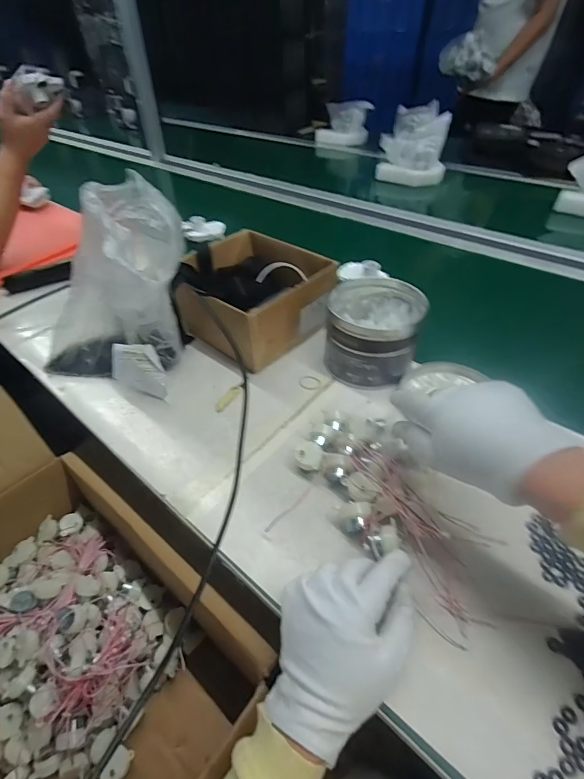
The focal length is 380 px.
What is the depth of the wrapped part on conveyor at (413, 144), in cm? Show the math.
Opposite edges: (432, 100), (432, 186)
True size ~ 26.7 cm
Apparent size = 186 - 100 = 86 px
Distance from the camera = focal length * true size / apparent size = 380 * 26.7 / 86 = 118.0 cm
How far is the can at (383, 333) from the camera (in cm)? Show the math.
Opposite edges: (376, 278), (376, 388)
True size ~ 15.9 cm
Apparent size = 388 - 278 = 110 px
Distance from the camera = focal length * true size / apparent size = 380 * 15.9 / 110 = 54.9 cm
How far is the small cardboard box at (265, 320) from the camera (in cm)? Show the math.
Opposite edges: (209, 254), (325, 323)
True size ~ 21.9 cm
Apparent size = sqrt((325 - 209)**2 + (323 - 254)**2) = 135 px
Distance from the camera = focal length * true size / apparent size = 380 * 21.9 / 135 = 61.6 cm
